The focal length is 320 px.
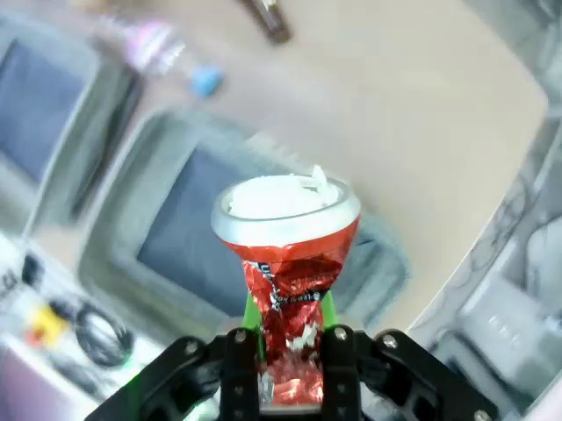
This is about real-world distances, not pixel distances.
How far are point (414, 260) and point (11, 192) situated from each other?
0.528 meters

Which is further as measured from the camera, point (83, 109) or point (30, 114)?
point (30, 114)

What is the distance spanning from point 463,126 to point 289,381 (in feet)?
1.177

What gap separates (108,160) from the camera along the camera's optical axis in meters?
0.330

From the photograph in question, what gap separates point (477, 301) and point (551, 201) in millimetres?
680

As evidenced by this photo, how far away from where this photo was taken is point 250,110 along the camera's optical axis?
1.087 feet

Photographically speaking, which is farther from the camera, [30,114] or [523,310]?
[523,310]

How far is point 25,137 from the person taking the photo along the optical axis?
318 millimetres

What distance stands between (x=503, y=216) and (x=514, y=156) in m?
1.261

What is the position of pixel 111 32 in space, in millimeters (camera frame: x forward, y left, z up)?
(306, 209, 227)

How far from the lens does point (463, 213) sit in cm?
35.7

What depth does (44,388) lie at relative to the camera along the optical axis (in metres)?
0.504

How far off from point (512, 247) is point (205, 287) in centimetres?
161.9

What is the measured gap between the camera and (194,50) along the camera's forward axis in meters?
0.315

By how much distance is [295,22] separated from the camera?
1.016 feet

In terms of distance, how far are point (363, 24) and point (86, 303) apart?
2.098ft

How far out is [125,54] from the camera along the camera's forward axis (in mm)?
315

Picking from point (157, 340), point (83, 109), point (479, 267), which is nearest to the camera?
point (83, 109)

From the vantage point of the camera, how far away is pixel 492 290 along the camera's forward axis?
132.1 cm

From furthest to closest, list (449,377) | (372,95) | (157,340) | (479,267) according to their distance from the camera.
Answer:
(479,267) → (372,95) → (157,340) → (449,377)

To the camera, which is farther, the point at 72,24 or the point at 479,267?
the point at 479,267

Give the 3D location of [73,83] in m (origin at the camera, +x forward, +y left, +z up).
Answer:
(0.308, 0.257, 0.164)

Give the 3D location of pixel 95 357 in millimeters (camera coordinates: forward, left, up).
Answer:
(530, 383, -289)
